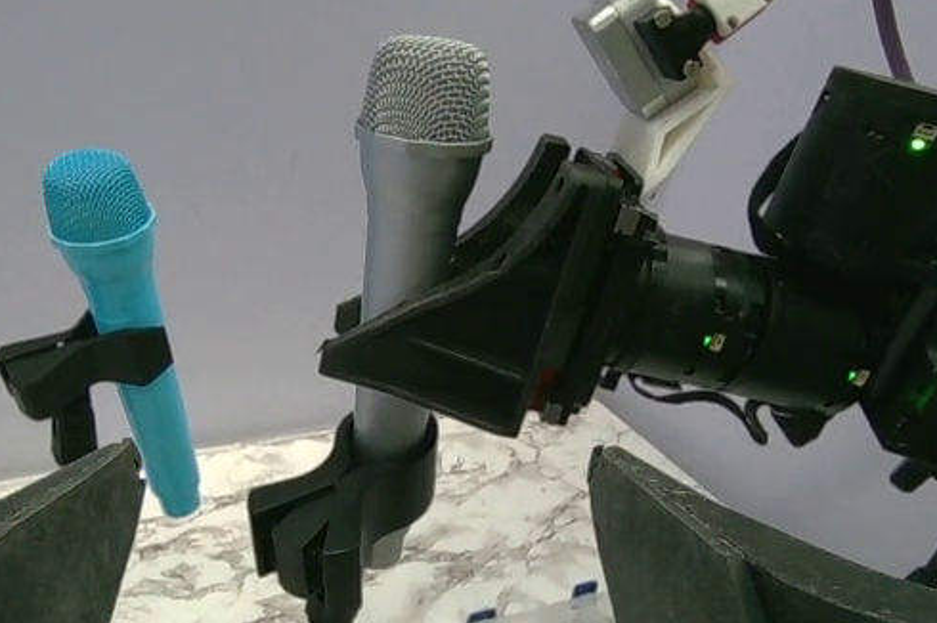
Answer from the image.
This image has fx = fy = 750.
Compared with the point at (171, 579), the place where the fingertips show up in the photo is higher.
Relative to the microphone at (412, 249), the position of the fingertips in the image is lower.
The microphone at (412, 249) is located 6 inches from the end effector's fingertips.
